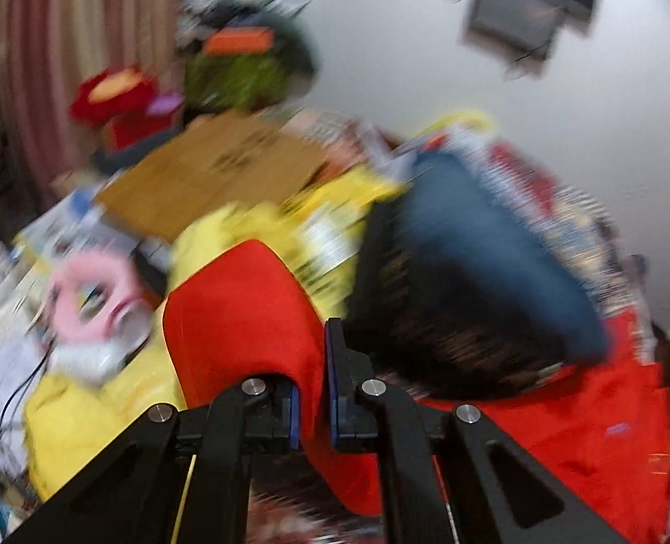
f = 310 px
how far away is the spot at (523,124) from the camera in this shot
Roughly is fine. Looks like 111 centimeters.
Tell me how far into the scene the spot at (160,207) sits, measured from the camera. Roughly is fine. 45 centimeters.
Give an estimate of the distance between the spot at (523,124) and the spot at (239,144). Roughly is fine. I get 128 centimeters.
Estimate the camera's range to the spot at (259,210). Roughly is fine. The spot at (259,210) sits about 42 centimeters away.
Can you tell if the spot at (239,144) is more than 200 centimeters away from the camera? no
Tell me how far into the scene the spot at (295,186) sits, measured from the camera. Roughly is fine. Maybe 59 centimeters.
